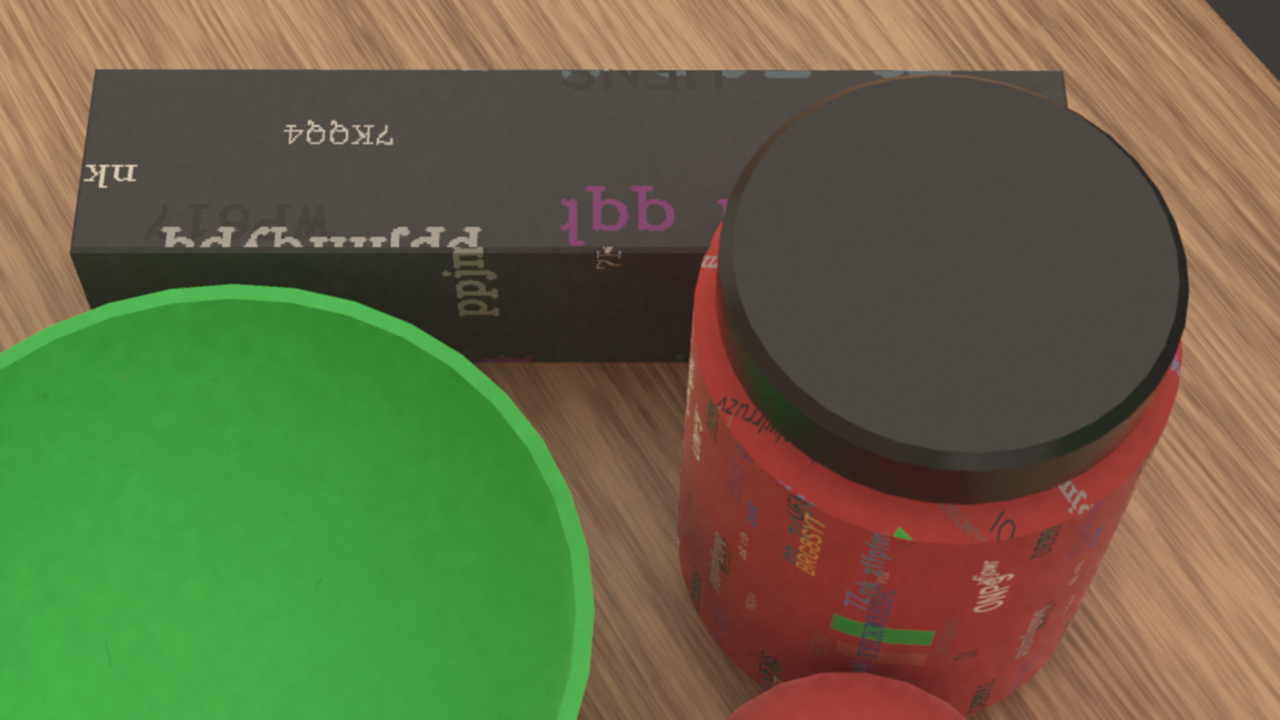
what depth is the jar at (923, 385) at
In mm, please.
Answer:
323 millimetres
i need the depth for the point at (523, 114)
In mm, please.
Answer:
423 millimetres
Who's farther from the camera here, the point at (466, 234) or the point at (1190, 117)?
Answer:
the point at (1190, 117)
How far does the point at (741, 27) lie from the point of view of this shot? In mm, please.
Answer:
488 millimetres
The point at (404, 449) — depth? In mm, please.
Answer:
405 millimetres
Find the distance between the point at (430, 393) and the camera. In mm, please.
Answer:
394 millimetres
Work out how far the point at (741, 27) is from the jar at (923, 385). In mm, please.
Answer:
184 millimetres
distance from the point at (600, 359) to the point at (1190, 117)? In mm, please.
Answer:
143 millimetres
